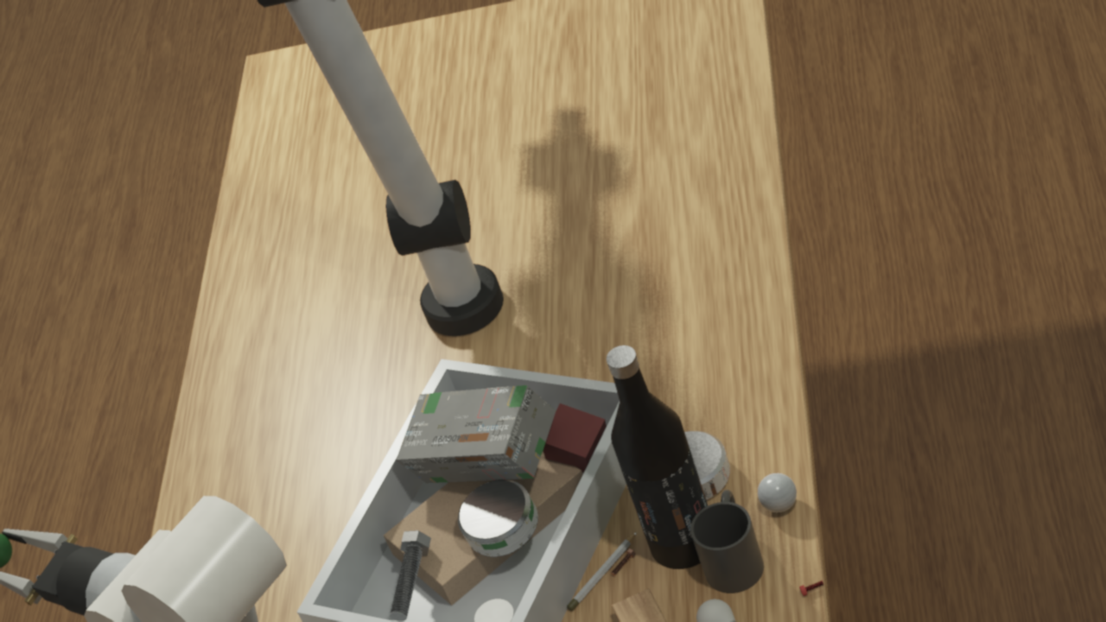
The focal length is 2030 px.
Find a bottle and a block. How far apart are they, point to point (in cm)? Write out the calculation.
Bottle: at (655, 464), depth ≈ 209.9 cm
Block: at (573, 436), depth ≈ 229.2 cm
Gap across the image ≈ 8.4 cm
Depth gap = 229.2 - 209.9 = 19.3 cm
Straight-line distance = √(gap across the image² + depth gap²) = √(8.4² + 19.3²) = 21.0 cm
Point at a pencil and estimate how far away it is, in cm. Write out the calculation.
Pixel: (600, 573)
Edge pixels: (568, 609), (636, 533)
Apparent size = √((636 - 568)² + (609 - 533)²) = 102 px
Real size ≈ 11.8 cm
Depth = focal length · real size / apparent size = 2030 · 11.8 / 102 = 234.8 cm
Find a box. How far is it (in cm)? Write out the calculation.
Pixel: (476, 434)
Edge pixels: (473, 390), (477, 481)
Apparent size = √((477 - 473)² + (481 - 390)²) = 91 px
Real size ≈ 10.2 cm
Depth = focal length · real size / apparent size = 2030 · 10.2 / 91 = 227.5 cm
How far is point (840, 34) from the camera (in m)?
4.033
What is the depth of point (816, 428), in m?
3.323
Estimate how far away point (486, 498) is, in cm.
225.8
